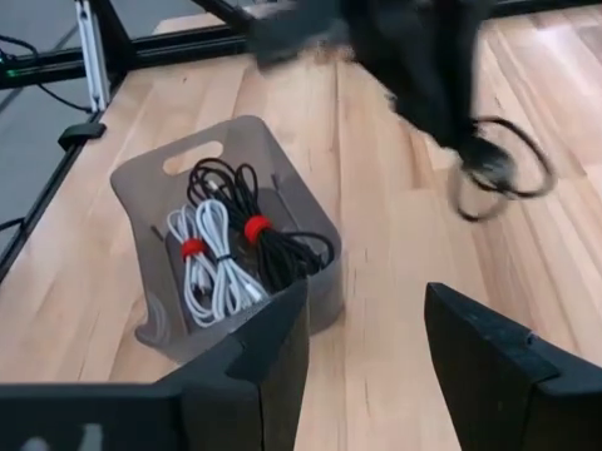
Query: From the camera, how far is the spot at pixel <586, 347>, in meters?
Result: 0.259 meters
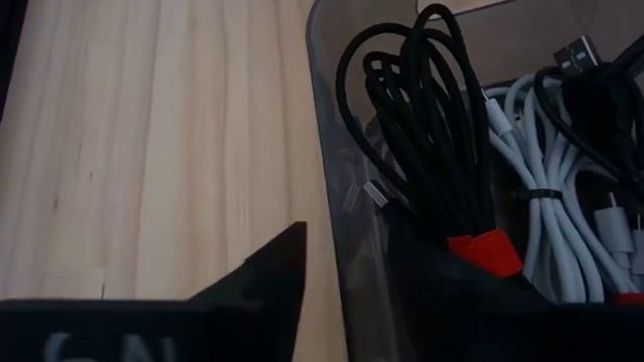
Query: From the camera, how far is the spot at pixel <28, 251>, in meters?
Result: 0.198 meters
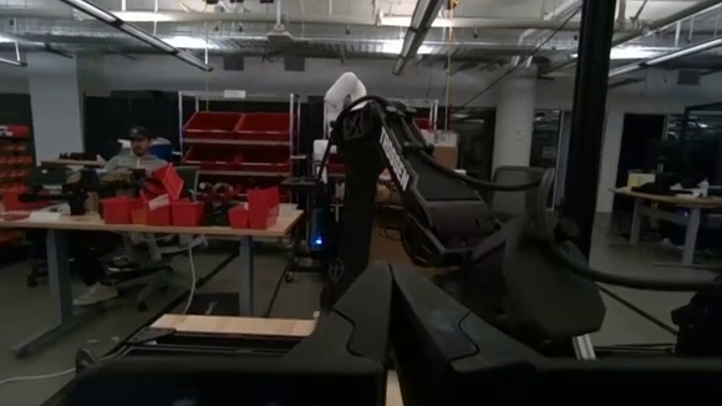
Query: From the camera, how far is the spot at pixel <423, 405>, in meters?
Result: 0.074 meters
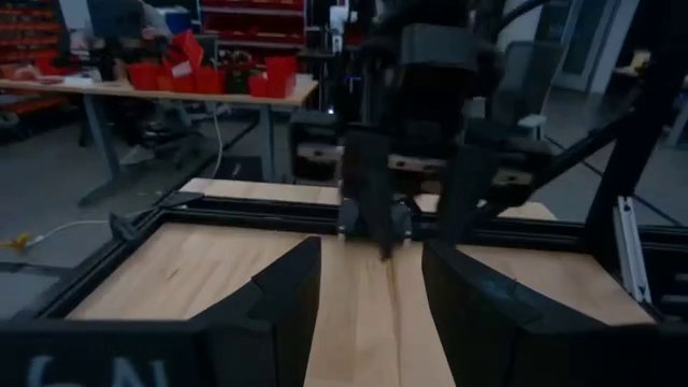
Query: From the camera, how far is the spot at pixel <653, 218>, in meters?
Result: 2.585 meters
